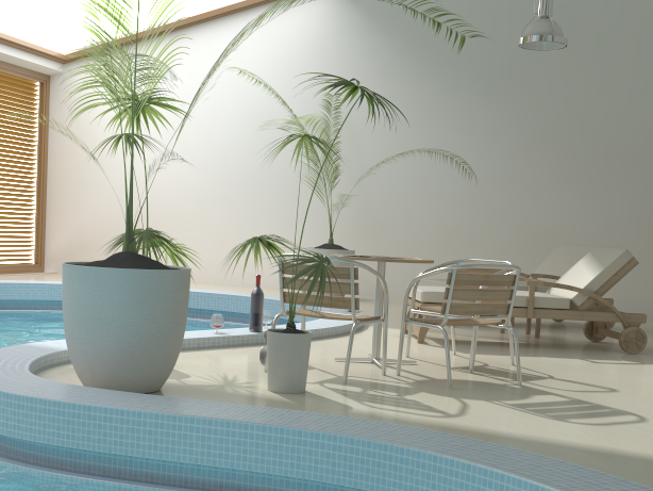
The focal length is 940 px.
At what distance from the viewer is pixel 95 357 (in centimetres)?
460

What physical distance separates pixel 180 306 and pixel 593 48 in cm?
896

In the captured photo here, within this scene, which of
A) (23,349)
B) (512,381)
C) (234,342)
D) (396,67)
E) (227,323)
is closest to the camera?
(23,349)

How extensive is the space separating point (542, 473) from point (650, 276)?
369 inches

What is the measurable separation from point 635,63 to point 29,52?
823 cm

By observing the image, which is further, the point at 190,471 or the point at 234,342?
the point at 234,342

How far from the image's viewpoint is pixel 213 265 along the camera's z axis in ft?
44.9

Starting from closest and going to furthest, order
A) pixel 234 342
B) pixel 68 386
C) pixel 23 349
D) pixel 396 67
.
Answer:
1. pixel 68 386
2. pixel 23 349
3. pixel 234 342
4. pixel 396 67

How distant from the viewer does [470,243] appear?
12.6 meters

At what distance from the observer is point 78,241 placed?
14.3 meters

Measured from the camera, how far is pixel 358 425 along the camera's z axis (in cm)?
390

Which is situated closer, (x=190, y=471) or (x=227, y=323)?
(x=190, y=471)

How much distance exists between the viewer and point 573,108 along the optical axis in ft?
40.3

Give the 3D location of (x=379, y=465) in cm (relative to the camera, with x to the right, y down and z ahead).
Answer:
(20, 86, 363)

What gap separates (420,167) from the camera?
42.1 ft

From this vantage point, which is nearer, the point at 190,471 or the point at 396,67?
the point at 190,471

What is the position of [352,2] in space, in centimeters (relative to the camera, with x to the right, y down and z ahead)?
(35, -329, 1310)

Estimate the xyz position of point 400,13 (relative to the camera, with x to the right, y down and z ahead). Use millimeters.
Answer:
(985, -3098, 12917)

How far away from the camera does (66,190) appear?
1437 cm

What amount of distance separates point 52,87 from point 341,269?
33.4 feet

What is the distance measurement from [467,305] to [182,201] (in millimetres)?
8740

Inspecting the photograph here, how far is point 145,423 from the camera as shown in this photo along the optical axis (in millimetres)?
3953

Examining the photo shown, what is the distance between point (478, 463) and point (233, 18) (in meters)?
11.2
